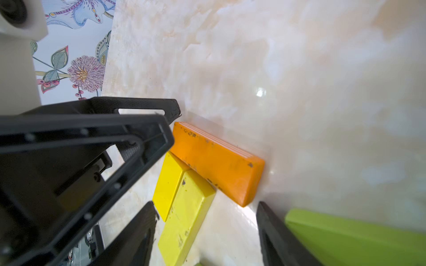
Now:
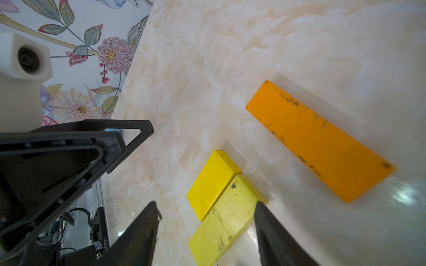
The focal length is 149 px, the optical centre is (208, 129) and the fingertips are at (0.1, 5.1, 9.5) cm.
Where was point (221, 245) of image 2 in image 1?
[180, 241]
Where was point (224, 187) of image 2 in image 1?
[177, 185]
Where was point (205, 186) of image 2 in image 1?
[164, 187]
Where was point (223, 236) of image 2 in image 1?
[181, 232]
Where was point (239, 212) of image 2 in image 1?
[190, 206]
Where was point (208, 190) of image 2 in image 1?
[166, 190]
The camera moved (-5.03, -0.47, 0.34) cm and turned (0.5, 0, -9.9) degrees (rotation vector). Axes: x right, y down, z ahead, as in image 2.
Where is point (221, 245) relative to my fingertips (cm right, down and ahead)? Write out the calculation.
Same point in image 1: (180, 241)
Lens distortion: small
With the camera's turn undone = (180, 241) rotated by (-0.5, 0, 9.9) degrees = (161, 236)
Shift in x = 161 − 221 = -60 px
Pixels from centre = 161 − 208 = -47 px
Depth = (focal length × move right − pixels from centre × move ahead) / shift = (149 × (-5.03) − (-47) × 0.34) / (-60) = (-749.47 − (-15.98)) / (-60) = -733.49 / (-60) = 12.2 cm
Right of the camera ≈ 1.0 cm
Down from the camera ≈ 8.9 cm
Offset = (right, down, depth) − fingertips = (1.0, 8.9, 12.2) − (0.1, 5.1, 9.5) = (0.9, 3.8, 2.7) cm
Is that point where the fingertips would close? no
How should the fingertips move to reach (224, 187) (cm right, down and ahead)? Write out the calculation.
Same point in image 1: (177, 185)
Lens distortion: small
With the camera's turn undone = (177, 185) rotated by (-0.5, 0, 9.9) degrees = (168, 180)
Shift in x = 168 − 224 = -56 px
Pixels from centre = 168 − 208 = -40 px
Depth = (focal length × move right − pixels from centre × move ahead) / shift = (149 × (-5.03) − (-40) × 0.34) / (-56) = (-749.47 − (-13.6)) / (-56) = -735.87 / (-56) = 13.1 cm
Right of the camera ≈ 1.4 cm
Down from the camera ≈ 4.8 cm
Offset = (right, down, depth) − fingertips = (1.4, 4.8, 13.1) − (0.1, 5.1, 9.5) = (1.3, -0.3, 3.6) cm
Is that point where the fingertips would close? no
